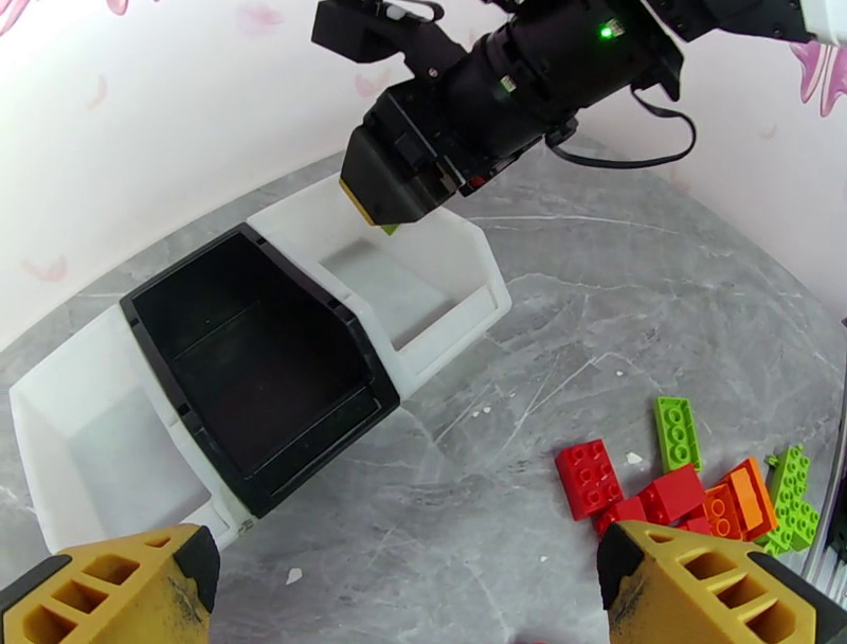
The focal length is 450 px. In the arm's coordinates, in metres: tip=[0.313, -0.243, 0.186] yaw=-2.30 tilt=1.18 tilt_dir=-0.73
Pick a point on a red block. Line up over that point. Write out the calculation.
Red block: pixel (588, 477)
Going straight down, the gripper lands at: (409, 609)
Offset right in the image: about 0.115 m
Offset up in the image: about 0.076 m
Image right, in the arm's axes = (cos(yaw), sin(yaw)) = (cos(-2.30), sin(-2.30)) = (-0.666, -0.746)
Image up, in the arm's axes = (-sin(yaw), cos(yaw)) = (0.746, -0.666)
Move = offset right * image right + offset up * image up = 0.115 * (-0.666, -0.746) + 0.076 * (0.746, -0.666) = (-0.020, -0.136) m
Target = tip + move = (0.313, -0.243) + (-0.020, -0.136) = (0.293, -0.379) m
Length of the move = sqrt((-0.020)^2 + (-0.136)^2) = 0.137 m
Lined up before the move (within 0.02 m)? 0.137 >= 0.02, so no
